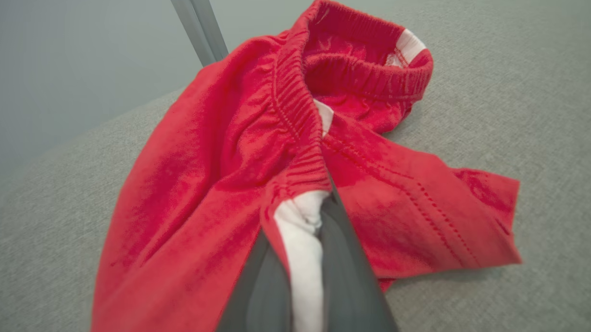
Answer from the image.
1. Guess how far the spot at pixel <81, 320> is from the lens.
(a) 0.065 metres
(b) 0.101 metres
b
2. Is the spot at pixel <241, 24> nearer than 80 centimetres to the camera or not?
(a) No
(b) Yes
b
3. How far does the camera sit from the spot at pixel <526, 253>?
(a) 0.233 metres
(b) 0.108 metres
b
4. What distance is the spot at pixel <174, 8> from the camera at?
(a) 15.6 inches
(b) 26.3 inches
a
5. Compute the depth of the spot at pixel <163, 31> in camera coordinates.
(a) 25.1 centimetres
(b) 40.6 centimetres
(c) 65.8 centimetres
b
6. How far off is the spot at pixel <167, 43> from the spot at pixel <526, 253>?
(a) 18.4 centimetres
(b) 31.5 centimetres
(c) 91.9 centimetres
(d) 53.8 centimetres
d
